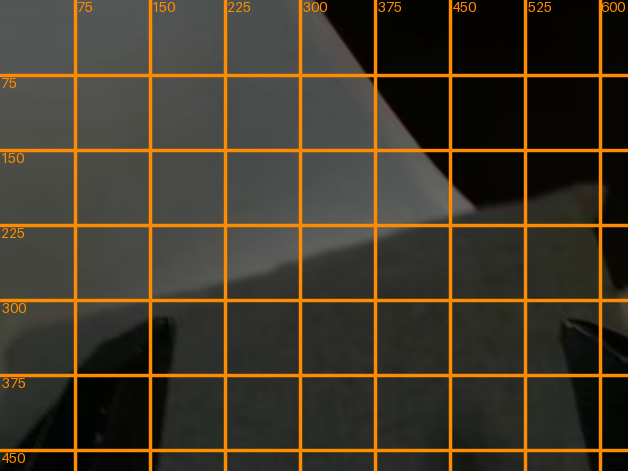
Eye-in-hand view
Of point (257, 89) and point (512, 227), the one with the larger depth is point (257, 89).
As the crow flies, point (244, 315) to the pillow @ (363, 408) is 3.5 inches.
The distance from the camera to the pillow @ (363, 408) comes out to 11.2 inches.
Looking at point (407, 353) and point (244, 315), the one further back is point (244, 315).
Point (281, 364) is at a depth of 12.3 inches.
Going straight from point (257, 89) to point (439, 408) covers 9.4 inches.
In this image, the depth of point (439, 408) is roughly 10.8 inches.
